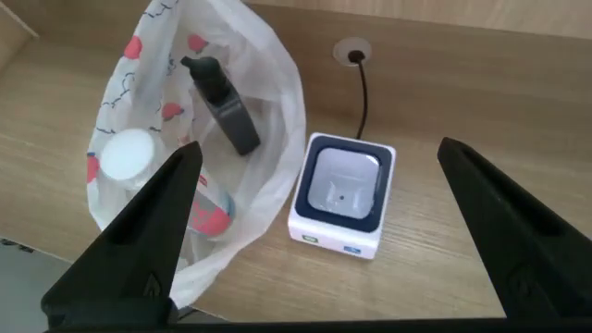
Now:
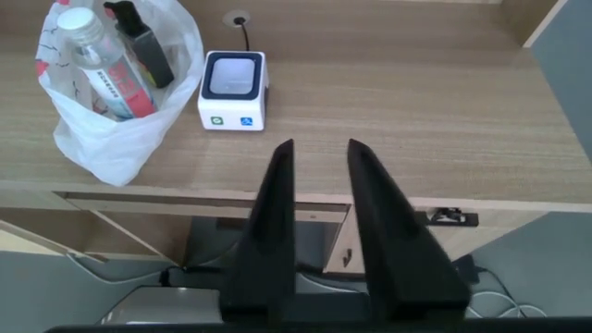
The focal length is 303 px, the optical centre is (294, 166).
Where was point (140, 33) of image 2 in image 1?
[224, 101]
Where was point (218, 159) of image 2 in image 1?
[305, 294]
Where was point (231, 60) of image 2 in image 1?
[345, 153]
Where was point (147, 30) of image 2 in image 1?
[233, 96]
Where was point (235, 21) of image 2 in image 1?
[350, 57]
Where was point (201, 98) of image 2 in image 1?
[294, 212]
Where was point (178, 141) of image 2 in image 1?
[254, 251]
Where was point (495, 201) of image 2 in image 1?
out of view
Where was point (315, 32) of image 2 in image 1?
[466, 89]
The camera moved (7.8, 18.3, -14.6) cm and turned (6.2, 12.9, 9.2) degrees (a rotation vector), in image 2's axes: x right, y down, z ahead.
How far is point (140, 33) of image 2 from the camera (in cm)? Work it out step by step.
Match in image 1: (224, 101)
Lens distortion: small
With the camera's turn undone = (224, 101) rotated by (-6.2, -12.9, -9.2) degrees = (141, 149)
Shift in y = 149 - 33 = 116 px
Pixels from centre = 149 - 166 = -17 px
Depth = (focal length × move down - pixels from centre × move ahead) / shift = (303 × 18.3 - (-17) × (-14.6)) / 116 = (5544.9 - 248.2) / 116 = 5296.7 / 116 = 45.7 cm
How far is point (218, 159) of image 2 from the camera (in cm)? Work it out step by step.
Match in image 1: (305, 294)
Lens distortion: small
With the camera's turn undone = (305, 294) rotated by (-6.2, -12.9, -9.2) degrees = (260, 338)
Shift in y = 338 - 159 = 179 px
Pixels from centre = 338 - 166 = 172 px
Depth = (focal length × move down - pixels from centre × move ahead) / shift = (303 × 18.3 - 172 × (-14.6)) / 179 = (5544.9 - (-2511.2)) / 179 = 8056.1 / 179 = 45.0 cm
